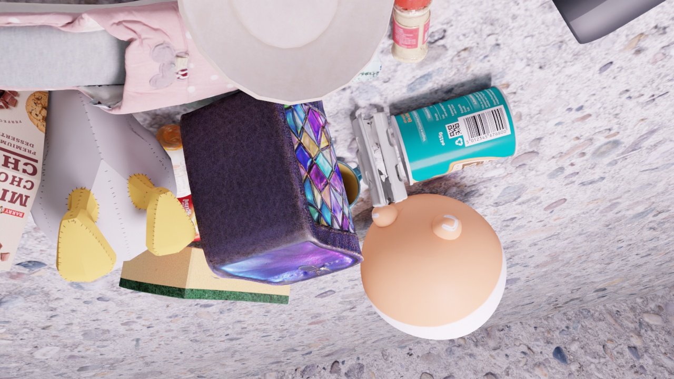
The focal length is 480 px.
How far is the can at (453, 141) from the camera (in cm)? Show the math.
Opposite edges: (399, 151), (511, 118)
Real size across the view ≈ 16.0 cm
Size in the image = √((511 - 399)² + (151 - 118)²) = 117 px
Depth = focal length · real size / size in the image = 480 · 16.0 / 117 = 65.6 cm
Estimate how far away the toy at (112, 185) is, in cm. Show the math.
Opposite edges: (76, 91), (76, 281)
Real size across the view ≈ 20.7 cm
Size in the image = 281 - 91 = 190 px
Depth = focal length · real size / size in the image = 480 · 20.7 / 190 = 52.3 cm
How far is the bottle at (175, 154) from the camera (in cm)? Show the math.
Opposite edges: (166, 125), (178, 198)
Real size across the view ≈ 9.4 cm
Size in the image = √((178 - 166)² + (198 - 125)²) = 74 px
Depth = focal length · real size / size in the image = 480 · 9.4 / 74 = 61.0 cm
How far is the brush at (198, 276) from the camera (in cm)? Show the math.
Opposite edges: (120, 275), (289, 287)
Real size across the view ≈ 29.8 cm
Size in the image = √((289 - 120)² + (287 - 275)²) = 169 px
Depth = focal length · real size / size in the image = 480 · 29.8 / 169 = 84.6 cm
